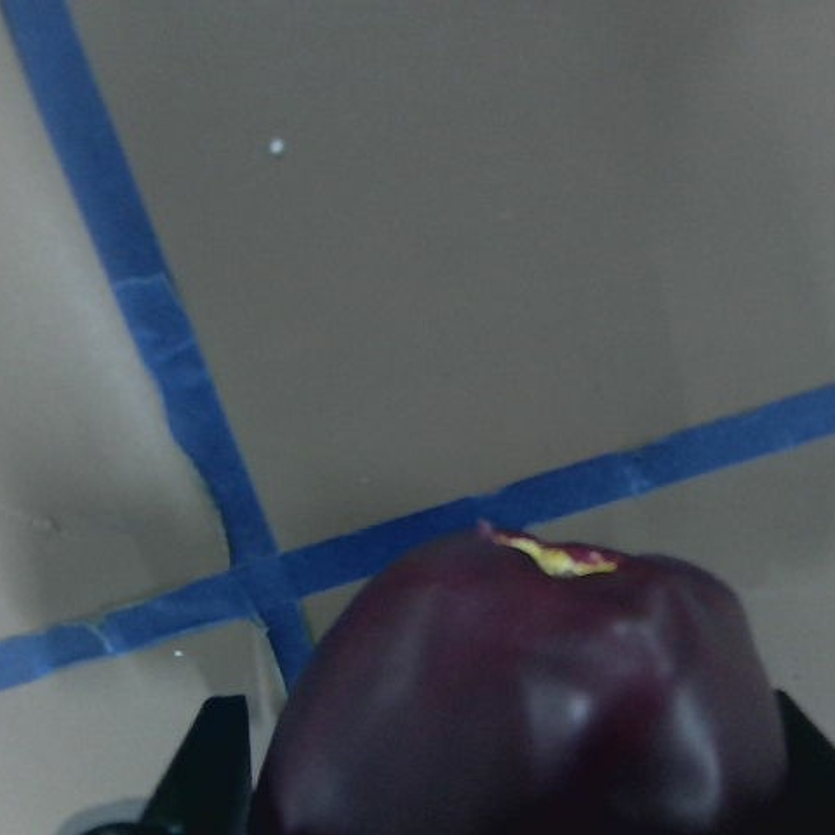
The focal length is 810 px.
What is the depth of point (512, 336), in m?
0.139
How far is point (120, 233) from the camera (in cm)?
12.9
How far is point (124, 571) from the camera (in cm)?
14.5
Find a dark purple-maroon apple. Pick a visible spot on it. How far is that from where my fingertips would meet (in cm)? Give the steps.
Where the fingertips would meet: at (489, 710), depth ~ 16.0 cm
Dark purple-maroon apple: at (514, 686), depth ~ 11.7 cm
Ahead = object depth - fingertip depth = 11.7 - 16.0 = -4.3 cm
Right of the fingertips ~ 0.0 cm
Down from the fingertips ~ -1.9 cm
Straight-line distance = sqrt(ahead**2 + right**2 + down**2) = sqrt((-4.3)**2 + 0.0**2 + (-1.9)**2) = 4.7 cm
